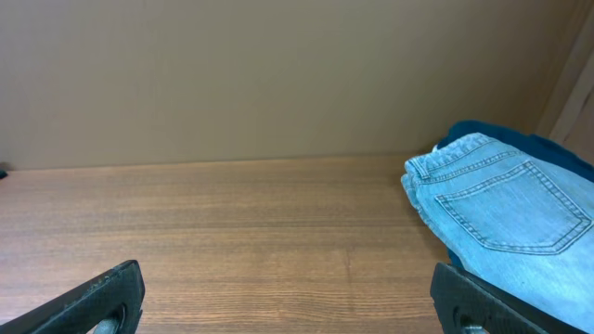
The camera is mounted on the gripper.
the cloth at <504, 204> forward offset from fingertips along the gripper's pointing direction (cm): 26
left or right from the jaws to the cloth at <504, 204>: right
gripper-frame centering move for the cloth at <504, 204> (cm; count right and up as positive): [27, -13]
